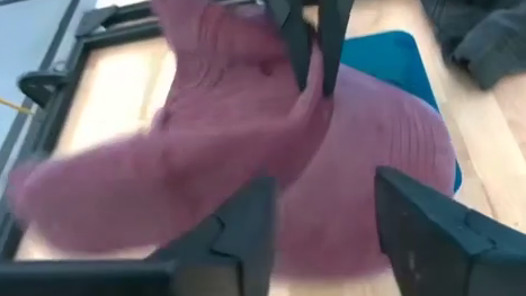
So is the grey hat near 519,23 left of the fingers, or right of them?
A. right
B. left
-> A
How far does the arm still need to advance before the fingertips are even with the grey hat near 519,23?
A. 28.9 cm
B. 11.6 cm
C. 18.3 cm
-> A
